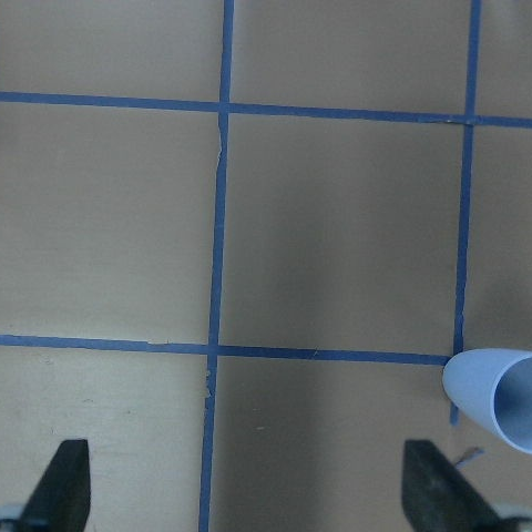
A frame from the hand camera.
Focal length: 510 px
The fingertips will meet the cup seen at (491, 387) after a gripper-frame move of 21.8 cm right, 6.4 cm down and 24.2 cm forward.
